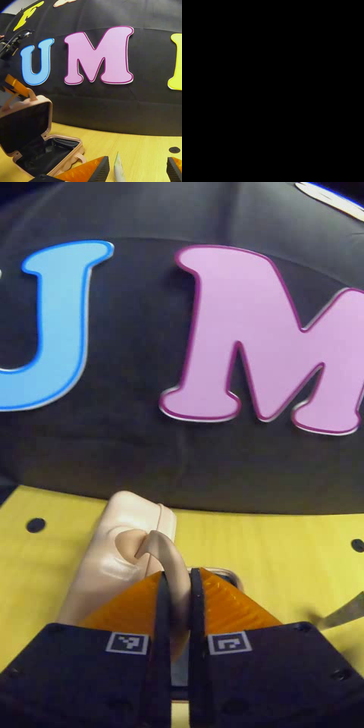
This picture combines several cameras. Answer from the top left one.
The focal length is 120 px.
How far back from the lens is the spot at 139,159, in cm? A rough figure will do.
38 centimeters

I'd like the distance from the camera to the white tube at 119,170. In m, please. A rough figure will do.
0.26 meters

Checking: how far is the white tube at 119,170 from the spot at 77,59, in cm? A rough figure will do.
55 centimeters

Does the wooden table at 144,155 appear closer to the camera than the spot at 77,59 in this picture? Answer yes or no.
yes

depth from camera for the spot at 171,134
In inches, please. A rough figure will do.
19 inches

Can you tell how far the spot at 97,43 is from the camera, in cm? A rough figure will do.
53 centimeters

